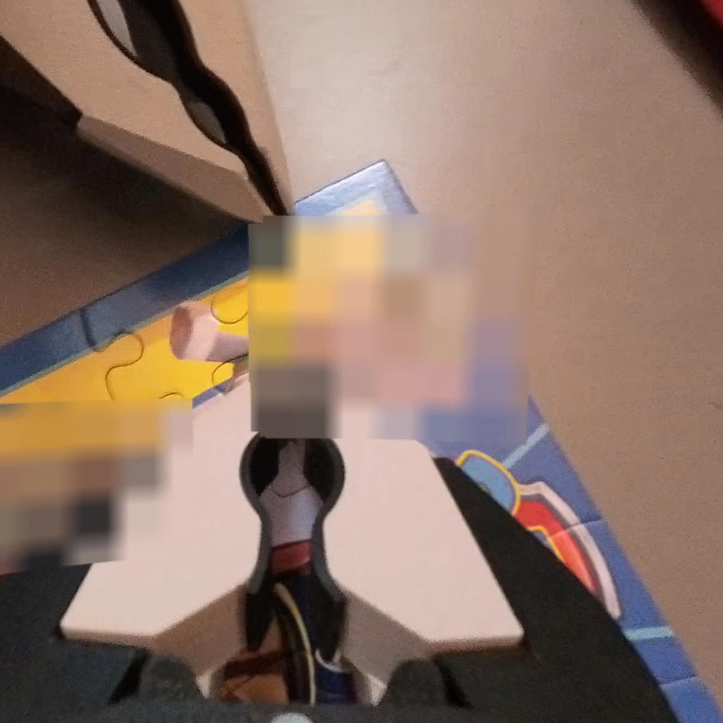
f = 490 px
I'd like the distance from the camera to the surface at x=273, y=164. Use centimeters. 15.4 centimeters
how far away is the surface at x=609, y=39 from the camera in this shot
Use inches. 7.6 inches
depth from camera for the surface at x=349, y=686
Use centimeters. 13.0 centimeters
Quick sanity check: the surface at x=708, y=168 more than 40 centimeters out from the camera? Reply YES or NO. NO
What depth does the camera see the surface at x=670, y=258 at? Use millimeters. 169 millimeters
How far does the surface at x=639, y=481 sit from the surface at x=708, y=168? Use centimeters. 10.2 centimeters
